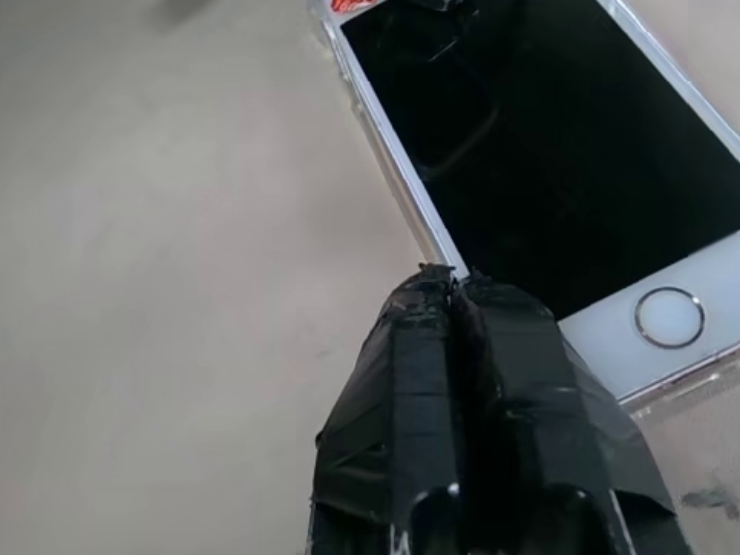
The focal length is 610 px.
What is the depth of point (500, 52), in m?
0.132
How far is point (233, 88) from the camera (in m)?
0.153
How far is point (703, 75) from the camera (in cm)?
11.9
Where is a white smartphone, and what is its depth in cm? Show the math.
Location: (555, 160)
Endpoints: (420, 8), (738, 373)
Size in pixels = √((738 - 420)² + (373 - 8)²) = 484 px
Real size ≈ 10.1 cm
Depth = focal length × real size / size in pixels = 610 × 10.1 / 484 = 12.7 cm
